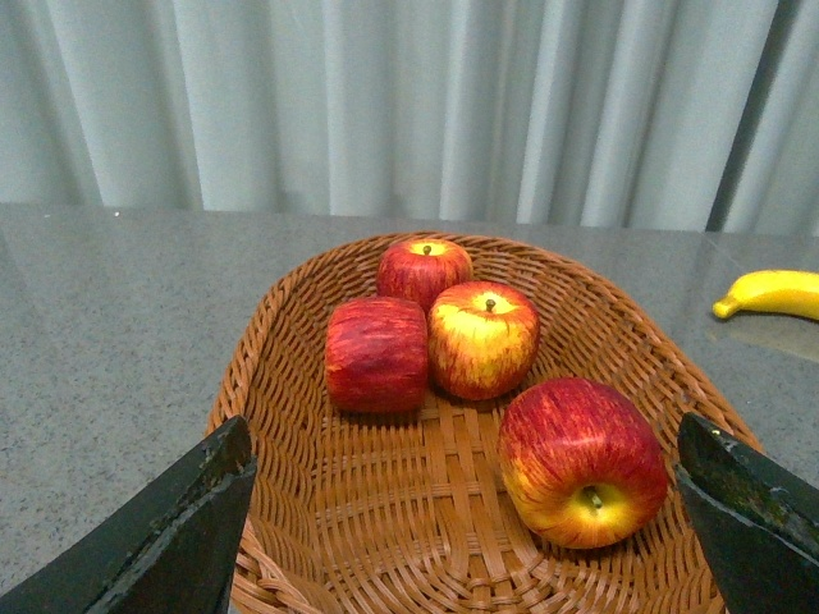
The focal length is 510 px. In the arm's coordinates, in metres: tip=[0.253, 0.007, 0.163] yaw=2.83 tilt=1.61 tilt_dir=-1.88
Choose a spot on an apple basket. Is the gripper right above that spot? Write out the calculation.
Apple basket: at (381, 512)
Spot straight below the gripper: below the image
Error right in the image ≈ -0.018 m
Error up in the image ≈ 0.094 m
Image right, in the arm's axes = (cos(yaw), sin(yaw)) = (cos(2.83), sin(2.83)) = (-0.952, 0.307)
Image up, in the arm's axes = (-sin(yaw), cos(yaw)) = (-0.307, -0.952)
Move = error right · image right + error up · image up = -0.018 · (-0.952, 0.307) + 0.094 · (-0.307, -0.952) = (-0.012, -0.095) m
Goal = tip + move = (0.253, 0.007) + (-0.012, -0.095) = (0.241, -0.088) m
Distance to move = √((-0.012)² + (-0.095)²) = 0.096 m
Lined up (within 0.02 m)? 0.096 ≥ 0.02, so no
